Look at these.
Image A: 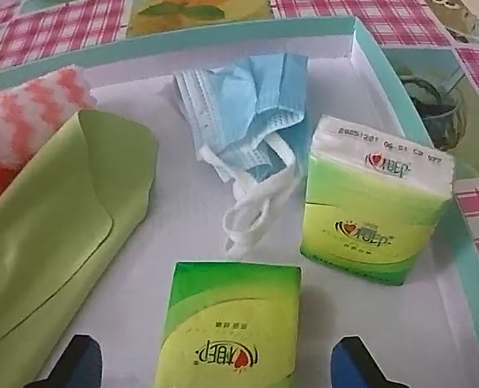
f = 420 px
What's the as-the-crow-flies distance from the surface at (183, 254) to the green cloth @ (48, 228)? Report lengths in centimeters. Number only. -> 6.3
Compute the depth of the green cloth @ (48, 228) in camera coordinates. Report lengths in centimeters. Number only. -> 17.5
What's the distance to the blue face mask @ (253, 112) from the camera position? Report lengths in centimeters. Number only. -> 18.8
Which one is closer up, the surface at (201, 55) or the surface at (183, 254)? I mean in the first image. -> surface at (183, 254)
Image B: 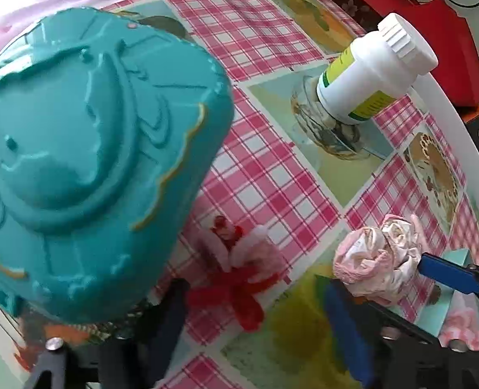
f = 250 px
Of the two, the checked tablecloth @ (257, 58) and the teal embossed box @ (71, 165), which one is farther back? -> checked tablecloth
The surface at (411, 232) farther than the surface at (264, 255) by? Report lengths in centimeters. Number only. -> 4.6
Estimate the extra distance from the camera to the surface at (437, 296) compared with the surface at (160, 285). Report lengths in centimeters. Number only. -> 4.5
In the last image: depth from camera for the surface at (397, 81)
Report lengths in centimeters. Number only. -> 14.3
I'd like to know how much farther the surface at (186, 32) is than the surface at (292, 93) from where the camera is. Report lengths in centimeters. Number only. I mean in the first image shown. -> 5.1
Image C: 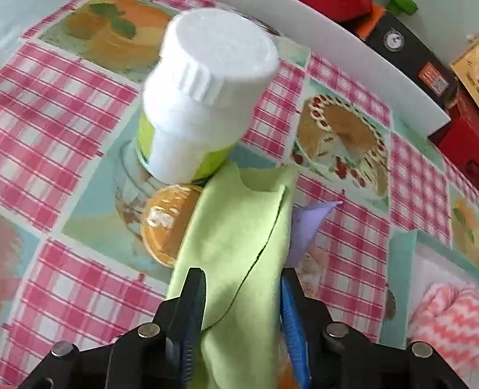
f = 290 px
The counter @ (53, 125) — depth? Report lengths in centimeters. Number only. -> 16.2
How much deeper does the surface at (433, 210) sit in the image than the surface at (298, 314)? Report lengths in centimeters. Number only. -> 20.0
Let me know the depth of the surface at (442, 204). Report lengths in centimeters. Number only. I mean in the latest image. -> 30.2
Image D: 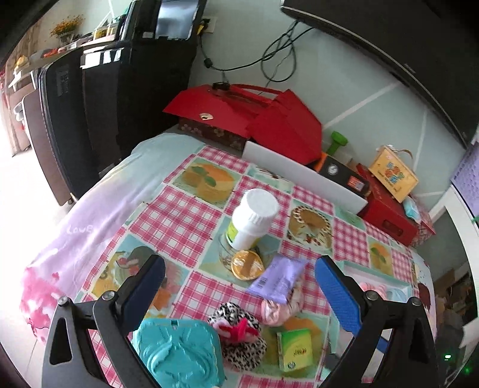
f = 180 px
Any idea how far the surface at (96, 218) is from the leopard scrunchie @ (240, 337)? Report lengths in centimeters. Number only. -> 28.9
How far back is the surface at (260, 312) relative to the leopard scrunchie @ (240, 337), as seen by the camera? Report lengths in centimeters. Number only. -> 7.7
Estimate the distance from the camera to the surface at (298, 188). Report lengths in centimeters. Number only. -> 44.6
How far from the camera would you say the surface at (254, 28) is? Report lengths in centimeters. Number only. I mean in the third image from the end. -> 20.2
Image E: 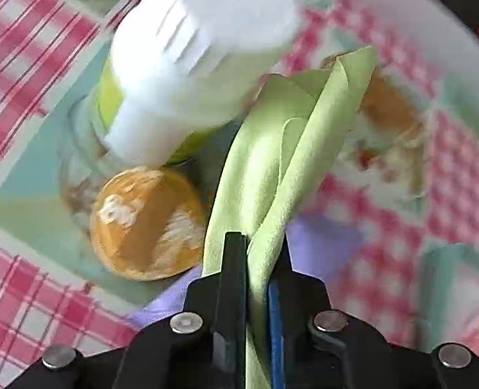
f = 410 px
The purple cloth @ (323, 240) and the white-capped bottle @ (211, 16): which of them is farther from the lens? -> purple cloth
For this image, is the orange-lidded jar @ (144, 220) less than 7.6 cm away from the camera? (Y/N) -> N.
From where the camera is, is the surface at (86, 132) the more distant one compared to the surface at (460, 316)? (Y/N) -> N.
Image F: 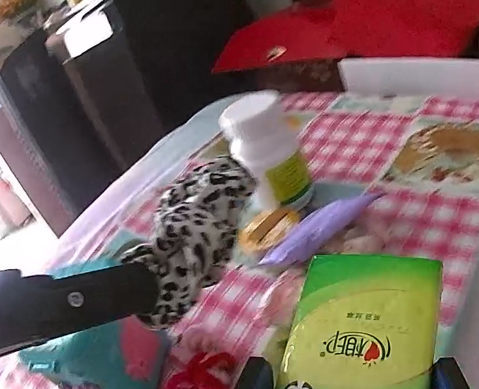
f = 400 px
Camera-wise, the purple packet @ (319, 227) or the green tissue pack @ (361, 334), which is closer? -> green tissue pack
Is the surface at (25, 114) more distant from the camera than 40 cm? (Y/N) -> Y.
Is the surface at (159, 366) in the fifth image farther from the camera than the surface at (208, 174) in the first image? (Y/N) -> N.
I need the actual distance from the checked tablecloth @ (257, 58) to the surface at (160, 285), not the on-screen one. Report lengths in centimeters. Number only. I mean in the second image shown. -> 18.4
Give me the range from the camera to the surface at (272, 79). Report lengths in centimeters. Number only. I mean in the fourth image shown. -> 58.4
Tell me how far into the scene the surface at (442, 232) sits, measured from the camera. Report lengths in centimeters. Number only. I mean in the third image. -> 28.0
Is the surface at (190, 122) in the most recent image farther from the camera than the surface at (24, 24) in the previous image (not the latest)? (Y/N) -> Y.
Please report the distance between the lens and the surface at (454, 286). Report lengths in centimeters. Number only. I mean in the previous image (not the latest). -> 25.9
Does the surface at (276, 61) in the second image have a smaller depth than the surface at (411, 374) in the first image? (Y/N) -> N.
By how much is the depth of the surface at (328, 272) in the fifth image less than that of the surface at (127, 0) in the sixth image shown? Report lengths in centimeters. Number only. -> 51.6
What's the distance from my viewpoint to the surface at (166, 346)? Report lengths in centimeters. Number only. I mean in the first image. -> 13.5
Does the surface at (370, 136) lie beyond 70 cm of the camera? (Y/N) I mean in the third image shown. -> N.
